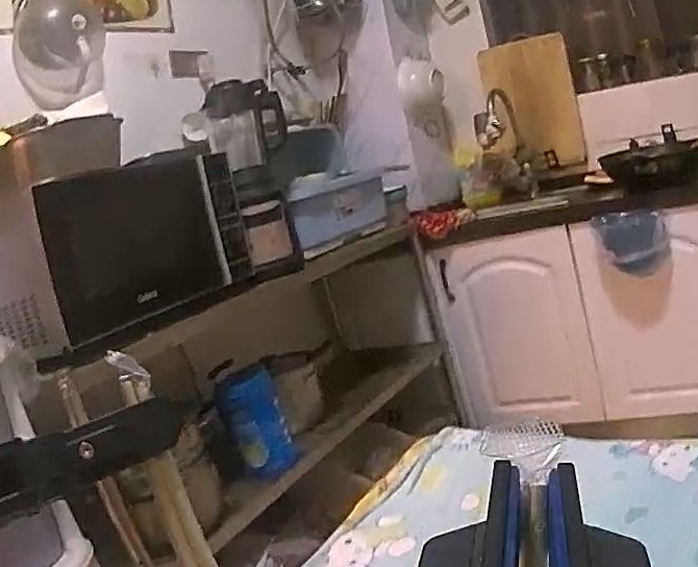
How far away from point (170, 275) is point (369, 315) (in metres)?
0.940

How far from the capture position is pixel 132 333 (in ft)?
3.352

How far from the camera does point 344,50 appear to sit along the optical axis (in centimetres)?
206.6

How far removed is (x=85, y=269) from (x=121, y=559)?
46.6cm

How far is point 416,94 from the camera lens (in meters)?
2.059

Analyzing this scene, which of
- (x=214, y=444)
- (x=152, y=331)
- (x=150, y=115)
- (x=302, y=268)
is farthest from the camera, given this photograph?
(x=150, y=115)

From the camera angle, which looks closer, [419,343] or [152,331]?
[152,331]

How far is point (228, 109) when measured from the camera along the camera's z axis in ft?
4.504

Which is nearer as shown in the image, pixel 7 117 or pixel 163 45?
pixel 7 117

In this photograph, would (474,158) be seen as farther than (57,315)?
Yes

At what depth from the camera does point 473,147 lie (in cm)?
221.5

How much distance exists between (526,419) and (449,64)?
1283mm

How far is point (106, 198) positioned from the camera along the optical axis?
1016 millimetres

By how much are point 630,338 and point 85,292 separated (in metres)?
1.332

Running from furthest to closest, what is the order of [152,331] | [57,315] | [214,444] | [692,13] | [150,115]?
1. [692,13]
2. [150,115]
3. [214,444]
4. [152,331]
5. [57,315]

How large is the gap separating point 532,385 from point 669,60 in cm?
118.9

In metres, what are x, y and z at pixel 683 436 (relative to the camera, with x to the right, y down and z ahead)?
(0.922, 0.430, 1.575)

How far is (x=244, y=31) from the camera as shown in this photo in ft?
6.042

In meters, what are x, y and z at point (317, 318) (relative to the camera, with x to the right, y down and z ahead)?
(-0.100, 0.106, 1.985)

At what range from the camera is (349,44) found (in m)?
2.067

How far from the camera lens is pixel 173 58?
1.632 meters

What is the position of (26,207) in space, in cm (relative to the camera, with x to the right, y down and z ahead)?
(-51.7, -12.1, 91.4)

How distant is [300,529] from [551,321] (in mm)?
884
